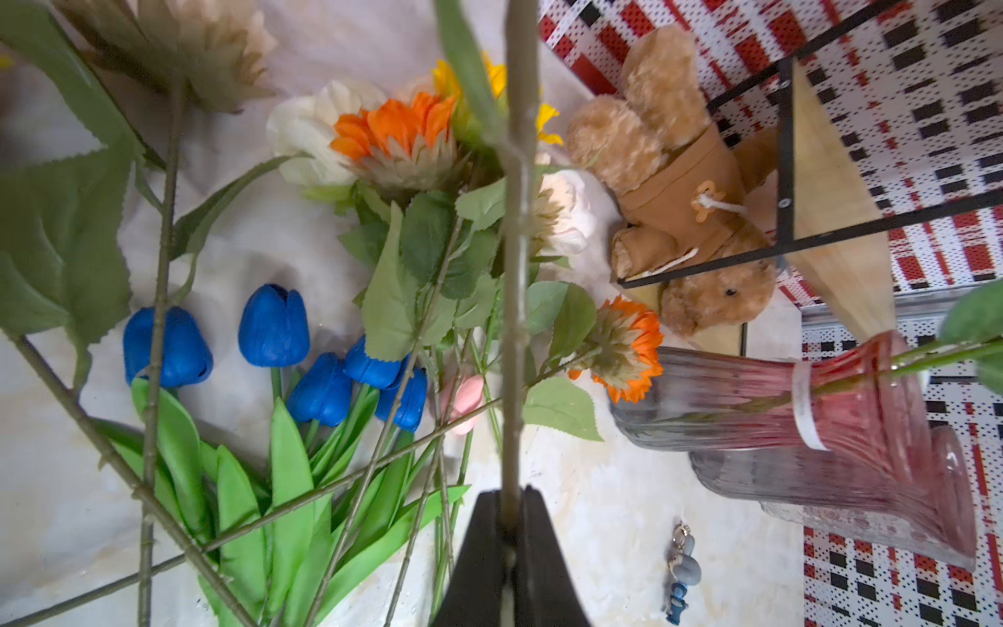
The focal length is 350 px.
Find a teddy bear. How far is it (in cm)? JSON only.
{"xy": [645, 140], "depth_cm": 33.3}
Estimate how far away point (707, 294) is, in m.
0.392
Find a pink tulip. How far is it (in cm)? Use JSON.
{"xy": [468, 401], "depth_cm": 25.8}
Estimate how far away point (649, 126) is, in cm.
35.7
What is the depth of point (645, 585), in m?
0.378
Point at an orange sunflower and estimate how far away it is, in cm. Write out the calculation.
Location: (625, 334)
Edge pixels: (607, 388), (647, 308)
Size in pixels = √((647 − 607)² + (388 − 308)²) = 89 px
Physical size ≈ 8.2 cm
Distance from the camera = focal length × physical size / size in pixels = 350 × 8.2 / 89 = 32.2 cm
